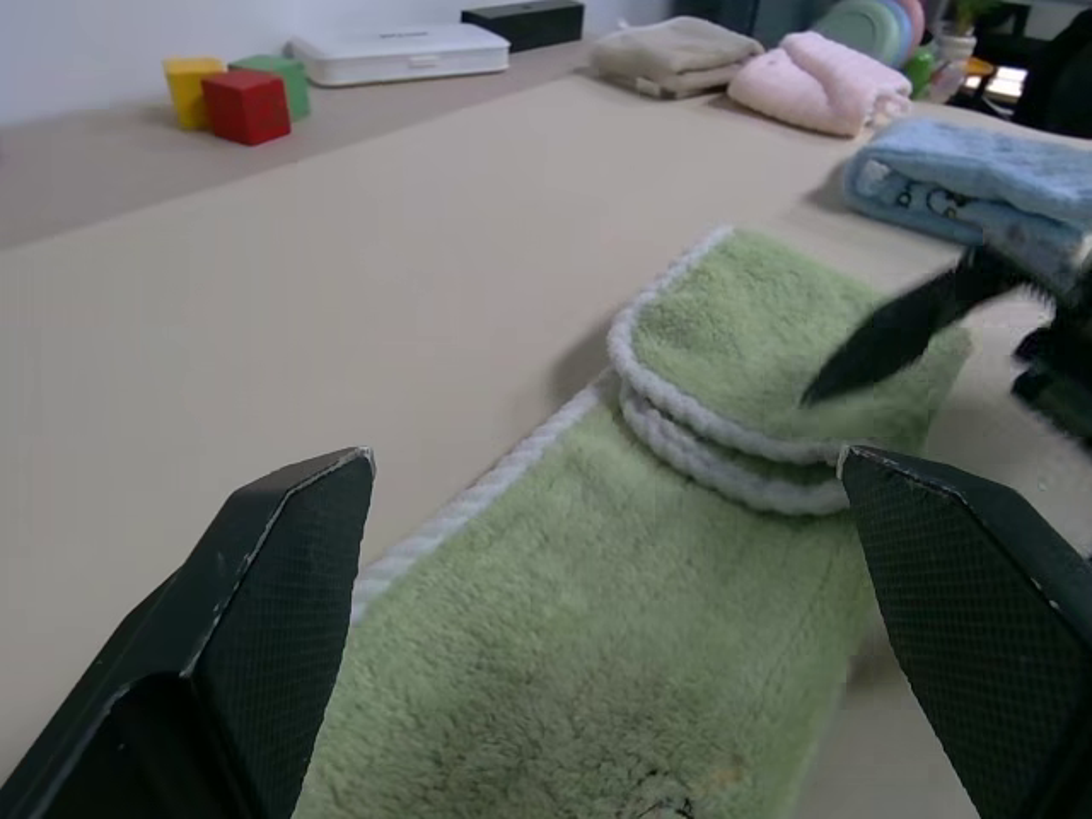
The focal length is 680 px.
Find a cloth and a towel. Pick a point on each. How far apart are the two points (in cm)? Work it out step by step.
Cloth: pixel (685, 55), depth ≈ 62.6 cm
Towel: pixel (813, 84), depth ≈ 60.0 cm
Difference across the image ≈ 11.7 cm
Depth difference = 62.6 − 60.0 = 2.6 cm
Total distance = √(difference across the image² + depth difference²) = √(11.7² + 2.6²) = 12.0 cm
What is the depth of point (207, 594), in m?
0.06
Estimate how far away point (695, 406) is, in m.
0.24
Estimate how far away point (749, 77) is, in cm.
60.8
